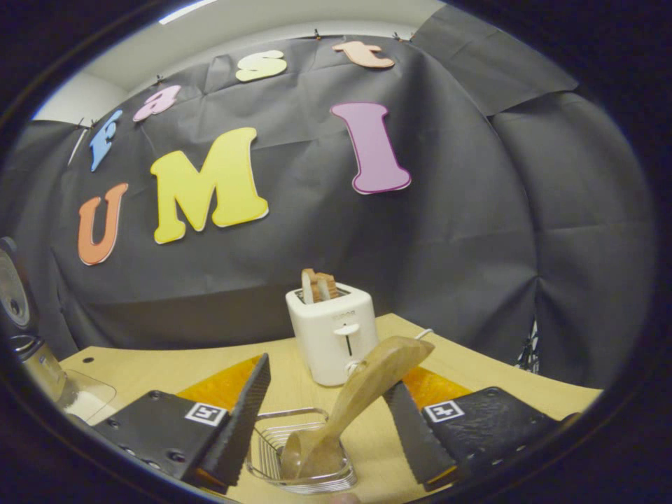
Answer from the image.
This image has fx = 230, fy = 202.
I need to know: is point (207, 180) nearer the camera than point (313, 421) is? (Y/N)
N
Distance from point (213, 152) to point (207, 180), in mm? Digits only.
100
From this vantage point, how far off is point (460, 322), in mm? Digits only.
551
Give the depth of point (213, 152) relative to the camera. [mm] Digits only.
519
